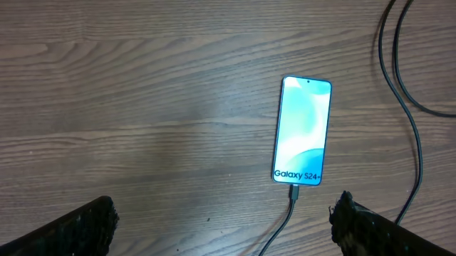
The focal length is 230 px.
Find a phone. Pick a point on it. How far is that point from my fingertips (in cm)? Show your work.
Where the fingertips would meet: at (226, 210), depth: about 9.5 cm
Phone: at (306, 92), depth: about 34.0 cm
Ahead = object depth - fingertip depth = 34.0 - 9.5 = 24.5 cm
Right of the fingertips: about 11.5 cm
Down from the fingertips: about -8.7 cm
Distance = sqrt(ahead^2 + right^2 + down^2) = sqrt(24.5^2 + 11.5^2 + (-8.7)^2) = 28.4 cm
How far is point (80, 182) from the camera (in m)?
0.32
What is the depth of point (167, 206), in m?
0.33
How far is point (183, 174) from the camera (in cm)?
33.2
